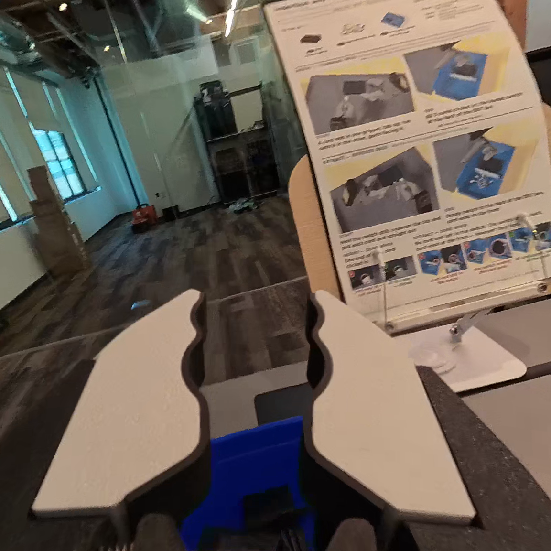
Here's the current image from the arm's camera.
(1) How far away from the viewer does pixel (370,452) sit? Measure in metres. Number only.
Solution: 0.070
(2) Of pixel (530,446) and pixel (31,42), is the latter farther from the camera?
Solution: Yep
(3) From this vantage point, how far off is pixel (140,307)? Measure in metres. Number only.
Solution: 3.273
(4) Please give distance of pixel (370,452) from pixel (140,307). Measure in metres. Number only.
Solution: 3.433
